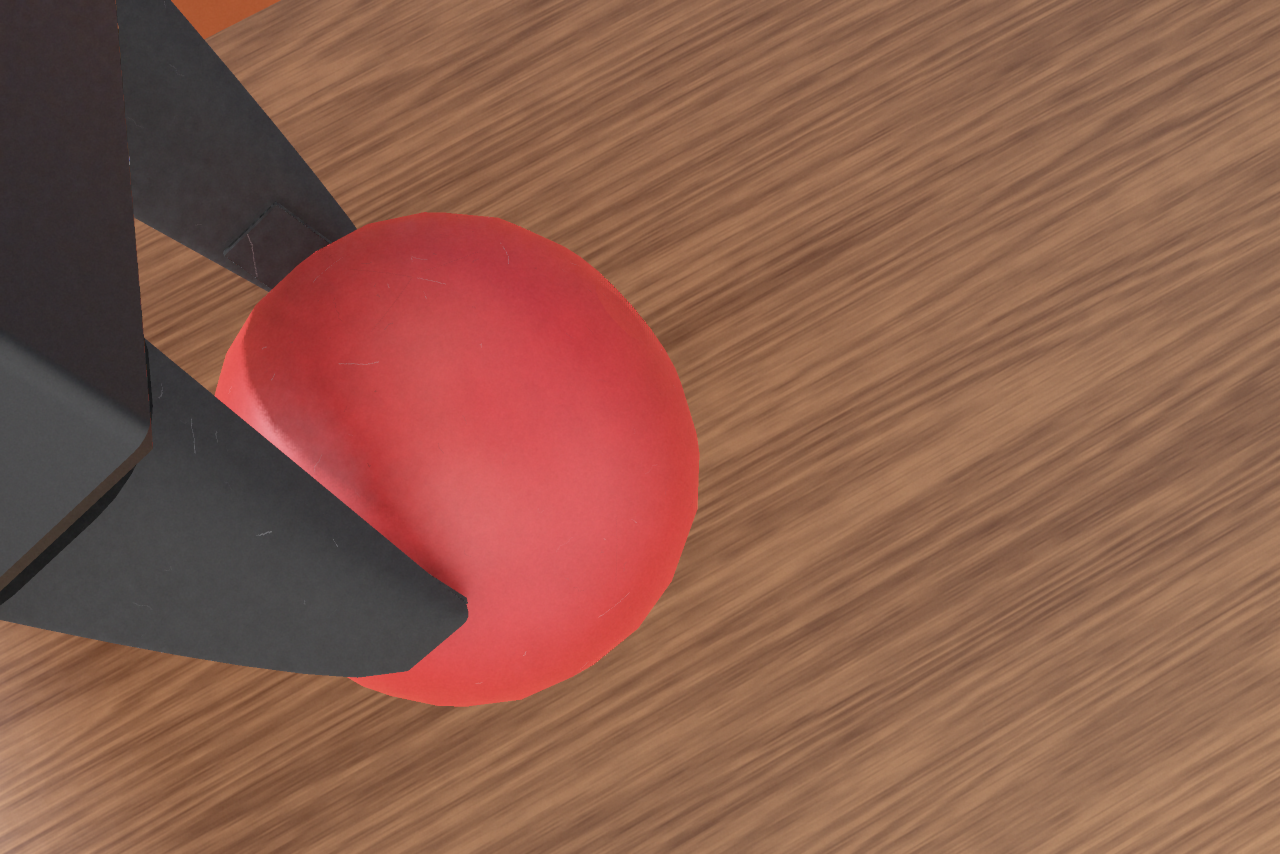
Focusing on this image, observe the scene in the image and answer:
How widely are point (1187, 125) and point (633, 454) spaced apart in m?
1.04

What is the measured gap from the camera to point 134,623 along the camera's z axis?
255 millimetres

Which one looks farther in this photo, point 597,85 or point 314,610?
point 597,85

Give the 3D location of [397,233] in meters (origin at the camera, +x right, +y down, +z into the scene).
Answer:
(-0.035, -0.028, 0.317)

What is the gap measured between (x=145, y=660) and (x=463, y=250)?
928 millimetres

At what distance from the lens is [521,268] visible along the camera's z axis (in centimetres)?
31.3

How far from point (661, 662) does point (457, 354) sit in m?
0.90

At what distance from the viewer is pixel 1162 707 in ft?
3.84

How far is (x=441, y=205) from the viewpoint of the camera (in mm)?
1277

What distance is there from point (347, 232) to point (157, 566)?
113mm

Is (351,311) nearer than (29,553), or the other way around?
(29,553)

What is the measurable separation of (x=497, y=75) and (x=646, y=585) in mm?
1015

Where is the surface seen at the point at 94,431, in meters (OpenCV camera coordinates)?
(-0.054, 0.000, 0.218)

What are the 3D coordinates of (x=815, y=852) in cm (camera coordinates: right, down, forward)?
(9.1, 22.2, 115.1)

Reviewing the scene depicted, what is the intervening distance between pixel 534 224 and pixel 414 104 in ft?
0.35

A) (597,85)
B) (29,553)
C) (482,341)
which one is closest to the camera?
(29,553)

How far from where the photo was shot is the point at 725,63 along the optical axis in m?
1.30

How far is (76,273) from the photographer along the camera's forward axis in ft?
0.76

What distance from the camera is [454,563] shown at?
299 millimetres

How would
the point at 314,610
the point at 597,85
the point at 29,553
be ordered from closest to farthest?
the point at 29,553 → the point at 314,610 → the point at 597,85

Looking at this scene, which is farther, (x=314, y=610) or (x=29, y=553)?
(x=314, y=610)

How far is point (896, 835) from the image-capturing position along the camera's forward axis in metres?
1.15

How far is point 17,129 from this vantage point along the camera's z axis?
24.3 centimetres
